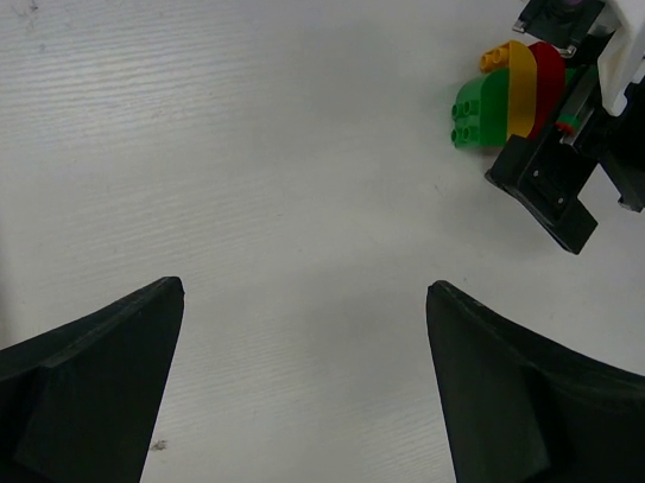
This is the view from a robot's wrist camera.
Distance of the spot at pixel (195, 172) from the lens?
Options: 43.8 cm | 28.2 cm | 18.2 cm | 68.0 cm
28.2 cm
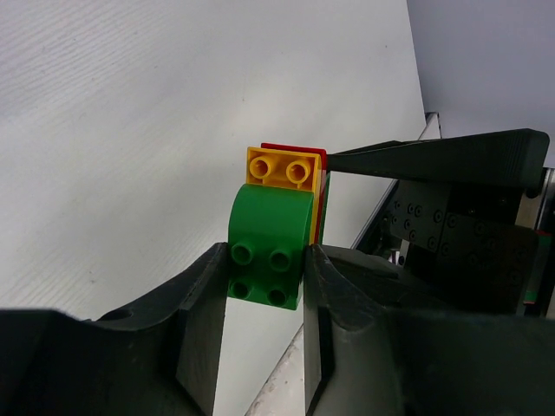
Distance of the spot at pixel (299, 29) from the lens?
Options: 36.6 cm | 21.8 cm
36.6 cm
